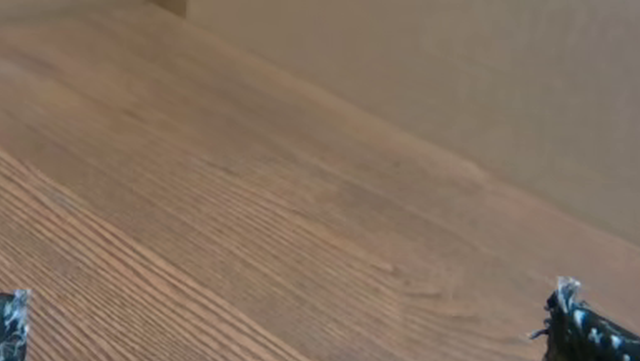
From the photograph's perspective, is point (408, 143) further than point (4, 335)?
Yes

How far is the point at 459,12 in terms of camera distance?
57.2 cm

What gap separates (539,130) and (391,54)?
181 millimetres

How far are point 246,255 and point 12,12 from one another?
425 mm

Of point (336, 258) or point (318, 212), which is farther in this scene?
point (318, 212)

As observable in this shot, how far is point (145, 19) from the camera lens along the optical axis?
0.69 metres

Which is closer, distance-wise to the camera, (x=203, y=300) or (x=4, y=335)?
(x=4, y=335)

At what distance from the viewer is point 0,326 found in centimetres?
8.7

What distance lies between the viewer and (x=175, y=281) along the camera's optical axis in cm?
33.8

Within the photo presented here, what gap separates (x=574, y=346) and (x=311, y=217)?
1.148 feet

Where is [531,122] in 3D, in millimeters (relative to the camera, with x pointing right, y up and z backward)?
(225, 63, -584)

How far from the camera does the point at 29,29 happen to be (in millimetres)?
560

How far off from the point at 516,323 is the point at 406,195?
0.496 ft

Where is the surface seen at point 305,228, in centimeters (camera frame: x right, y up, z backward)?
(-1.2, -3.7, -42.3)

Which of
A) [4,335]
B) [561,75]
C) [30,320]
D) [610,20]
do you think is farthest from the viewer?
[561,75]

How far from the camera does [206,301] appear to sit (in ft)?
1.09

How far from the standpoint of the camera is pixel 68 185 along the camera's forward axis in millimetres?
378

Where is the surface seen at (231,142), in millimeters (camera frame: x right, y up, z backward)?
(-82, 36, -496)

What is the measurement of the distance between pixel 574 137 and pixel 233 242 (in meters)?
0.39

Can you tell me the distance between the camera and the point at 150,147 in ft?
1.47

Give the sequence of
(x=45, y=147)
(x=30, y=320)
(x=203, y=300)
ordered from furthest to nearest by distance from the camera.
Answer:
(x=45, y=147) > (x=203, y=300) > (x=30, y=320)

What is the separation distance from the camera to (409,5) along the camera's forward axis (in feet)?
1.94

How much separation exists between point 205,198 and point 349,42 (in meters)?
0.31
